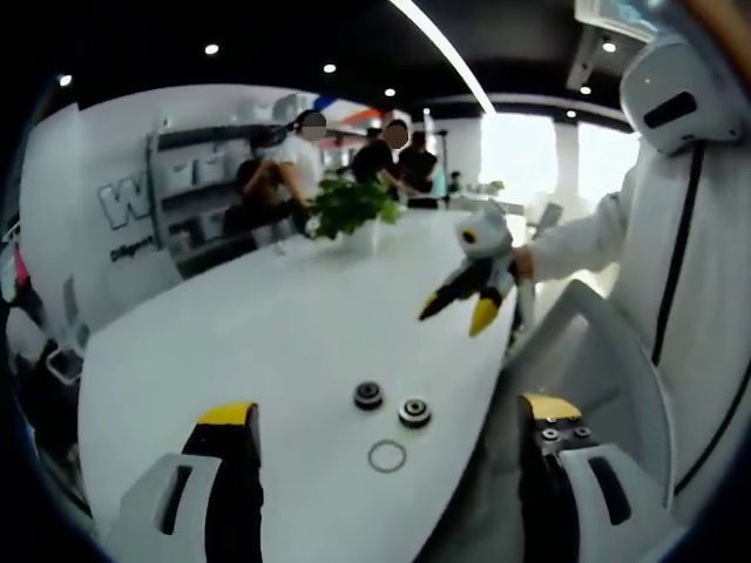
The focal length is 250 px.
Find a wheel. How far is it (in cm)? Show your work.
Location: (367, 397)
Edges: (353, 395), (383, 395)
Apparent span = 383 − 353 = 30 px
Actual span ≈ 4.0 cm
Depth = focal length × actual span ÷ apparent span = 250 × 4.0 ÷ 30 = 33.3 cm
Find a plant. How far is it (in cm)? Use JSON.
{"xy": [353, 204], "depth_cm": 84.6}
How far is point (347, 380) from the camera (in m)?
0.371
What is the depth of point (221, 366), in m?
0.393
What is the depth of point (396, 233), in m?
1.237
